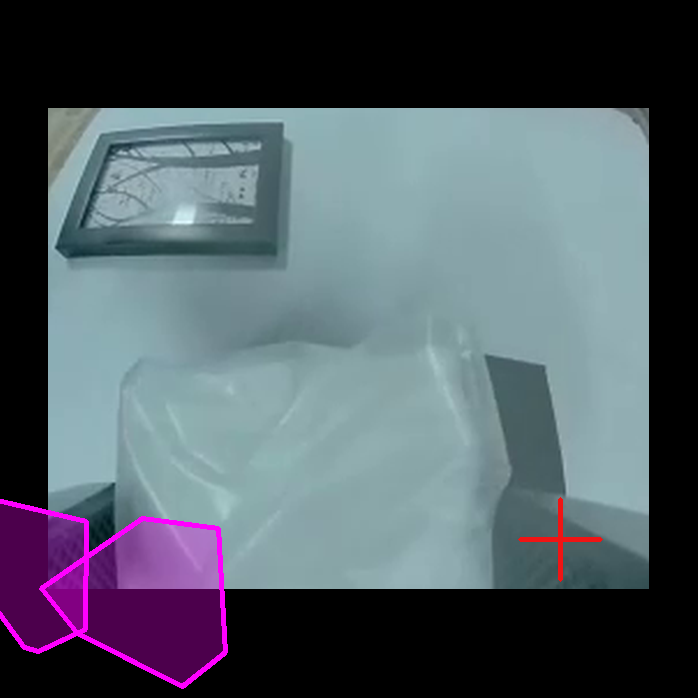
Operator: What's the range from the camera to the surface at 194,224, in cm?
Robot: Somewhere near 21 cm.
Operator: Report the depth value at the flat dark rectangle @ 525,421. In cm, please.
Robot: About 20 cm.
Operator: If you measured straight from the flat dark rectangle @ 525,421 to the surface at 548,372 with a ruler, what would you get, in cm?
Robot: Somewhere around 4 cm.
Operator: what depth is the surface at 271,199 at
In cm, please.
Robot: The surface at 271,199 sits about 22 cm away.
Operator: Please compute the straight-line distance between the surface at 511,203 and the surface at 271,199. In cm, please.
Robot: Roughly 19 cm in a straight line.
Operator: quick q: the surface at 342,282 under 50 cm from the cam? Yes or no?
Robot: yes
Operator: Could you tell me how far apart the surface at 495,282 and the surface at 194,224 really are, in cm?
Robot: Looks like 21 cm.
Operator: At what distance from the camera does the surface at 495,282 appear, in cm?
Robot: Roughly 23 cm.
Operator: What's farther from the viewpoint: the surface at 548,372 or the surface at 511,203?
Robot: the surface at 511,203
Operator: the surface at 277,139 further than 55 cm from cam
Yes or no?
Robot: no
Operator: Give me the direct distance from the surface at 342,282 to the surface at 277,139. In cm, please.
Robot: About 13 cm apart.
